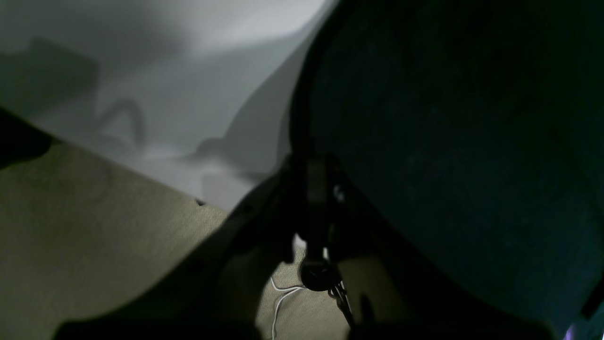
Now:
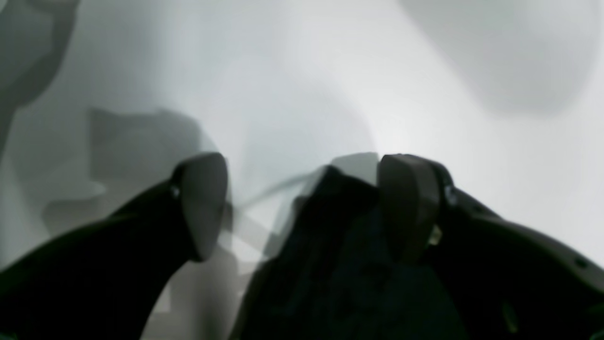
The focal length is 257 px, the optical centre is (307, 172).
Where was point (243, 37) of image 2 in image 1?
out of view
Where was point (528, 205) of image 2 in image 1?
out of view
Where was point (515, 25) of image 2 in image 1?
out of view
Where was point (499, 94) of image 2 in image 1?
out of view
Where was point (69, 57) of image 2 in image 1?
out of view
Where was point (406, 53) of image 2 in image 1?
out of view
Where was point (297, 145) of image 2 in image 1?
out of view
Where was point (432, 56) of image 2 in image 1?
out of view
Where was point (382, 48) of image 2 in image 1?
out of view
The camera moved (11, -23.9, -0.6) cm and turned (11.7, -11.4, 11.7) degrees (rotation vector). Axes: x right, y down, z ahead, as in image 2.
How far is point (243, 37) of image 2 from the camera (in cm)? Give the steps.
Same point in image 1: out of view, so can't triangulate
Estimated depth ≈ 10.7 cm
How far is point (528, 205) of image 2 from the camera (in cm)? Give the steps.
Same point in image 1: out of view, so can't triangulate
Estimated depth ≈ 12.0 cm
